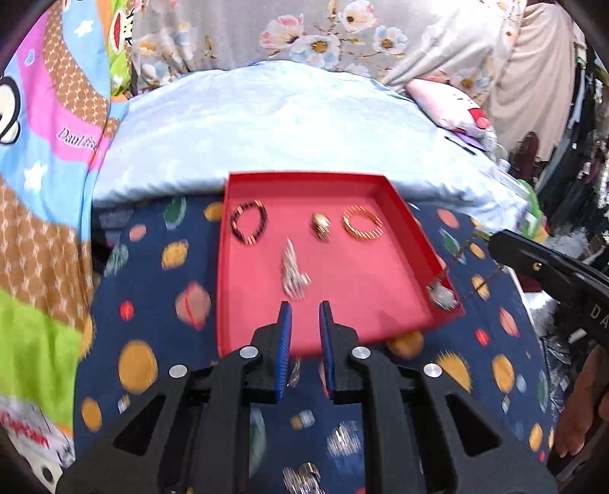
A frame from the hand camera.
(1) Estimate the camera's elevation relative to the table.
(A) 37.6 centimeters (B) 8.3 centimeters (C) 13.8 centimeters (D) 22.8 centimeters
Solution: (D) 22.8 centimeters
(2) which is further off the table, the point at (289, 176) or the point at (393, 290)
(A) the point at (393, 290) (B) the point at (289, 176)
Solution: (B) the point at (289, 176)
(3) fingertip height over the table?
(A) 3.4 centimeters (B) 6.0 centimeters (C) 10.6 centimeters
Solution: (C) 10.6 centimeters
